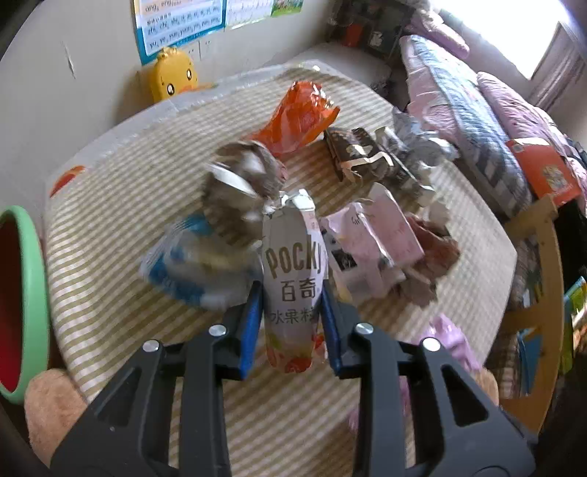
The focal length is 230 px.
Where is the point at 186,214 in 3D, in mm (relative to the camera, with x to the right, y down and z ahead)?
(-92, -14, 182)

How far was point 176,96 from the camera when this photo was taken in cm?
25.3

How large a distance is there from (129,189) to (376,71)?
1.996m

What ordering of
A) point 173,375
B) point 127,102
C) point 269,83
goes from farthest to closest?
point 127,102 → point 269,83 → point 173,375

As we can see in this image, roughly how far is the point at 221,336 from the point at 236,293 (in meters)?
0.064

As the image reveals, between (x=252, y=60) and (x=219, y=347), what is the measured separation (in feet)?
3.981

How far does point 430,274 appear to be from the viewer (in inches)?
6.23

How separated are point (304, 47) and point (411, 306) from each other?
73.83 inches

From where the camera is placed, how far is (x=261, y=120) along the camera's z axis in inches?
9.71

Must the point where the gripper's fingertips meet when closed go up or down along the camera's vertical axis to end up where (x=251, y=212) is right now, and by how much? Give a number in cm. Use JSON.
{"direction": "up", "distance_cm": 4.6}

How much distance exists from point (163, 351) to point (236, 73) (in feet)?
3.662

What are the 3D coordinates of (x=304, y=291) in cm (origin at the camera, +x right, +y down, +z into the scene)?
(0.6, 2.9, 10.5)

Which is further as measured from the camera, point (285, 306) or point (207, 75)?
point (207, 75)

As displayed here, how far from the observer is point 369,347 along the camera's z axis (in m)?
0.069

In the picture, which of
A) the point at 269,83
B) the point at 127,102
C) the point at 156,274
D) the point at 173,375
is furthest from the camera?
the point at 127,102

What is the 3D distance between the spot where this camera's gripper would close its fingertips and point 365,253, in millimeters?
62

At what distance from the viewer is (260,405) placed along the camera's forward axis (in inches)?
5.06

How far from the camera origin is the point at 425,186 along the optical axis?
20.8 centimetres

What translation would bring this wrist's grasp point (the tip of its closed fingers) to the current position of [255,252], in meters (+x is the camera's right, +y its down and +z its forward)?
(-0.023, -0.021, 0.010)

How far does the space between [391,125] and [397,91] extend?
3.969 ft

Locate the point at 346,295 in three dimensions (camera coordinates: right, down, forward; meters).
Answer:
(0.040, 0.048, 0.159)

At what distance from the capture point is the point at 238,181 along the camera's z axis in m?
0.129

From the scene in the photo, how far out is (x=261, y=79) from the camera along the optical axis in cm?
29.1

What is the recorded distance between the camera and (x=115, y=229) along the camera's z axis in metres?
0.163

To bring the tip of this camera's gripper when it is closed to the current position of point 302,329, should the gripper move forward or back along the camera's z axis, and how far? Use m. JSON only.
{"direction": "back", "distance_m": 0.026}
